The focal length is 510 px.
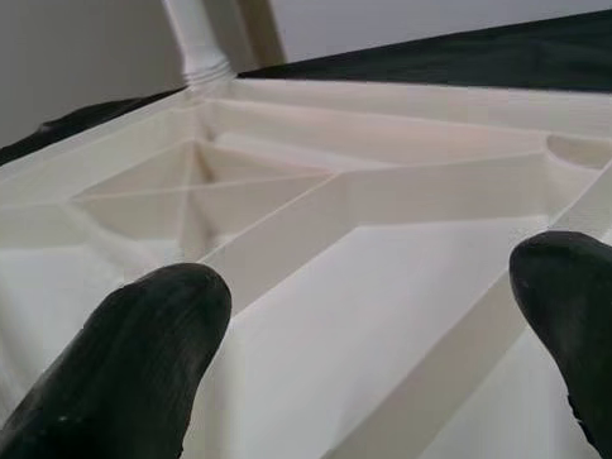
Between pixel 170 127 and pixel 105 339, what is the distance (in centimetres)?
44.2

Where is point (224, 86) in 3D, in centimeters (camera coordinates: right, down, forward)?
(-8.2, -14.4, 51.7)

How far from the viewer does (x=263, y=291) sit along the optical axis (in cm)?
22.3

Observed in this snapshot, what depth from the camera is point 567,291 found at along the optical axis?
3.19 inches

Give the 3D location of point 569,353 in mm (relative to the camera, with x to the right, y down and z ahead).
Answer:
(43, 20, 82)

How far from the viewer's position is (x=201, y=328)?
0.088 meters

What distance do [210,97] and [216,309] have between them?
0.446 meters

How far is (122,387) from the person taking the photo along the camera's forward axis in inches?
2.57

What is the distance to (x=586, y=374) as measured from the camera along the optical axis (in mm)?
78

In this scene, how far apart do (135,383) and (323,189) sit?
170 mm

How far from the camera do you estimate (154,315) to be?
76 mm

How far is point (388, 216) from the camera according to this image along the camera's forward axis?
235 mm

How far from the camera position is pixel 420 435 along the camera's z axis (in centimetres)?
14.0

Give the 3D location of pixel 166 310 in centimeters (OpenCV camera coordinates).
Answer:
(-2.1, 1.2, 7.9)

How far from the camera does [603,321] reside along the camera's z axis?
2.80 inches

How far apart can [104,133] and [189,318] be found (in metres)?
0.408
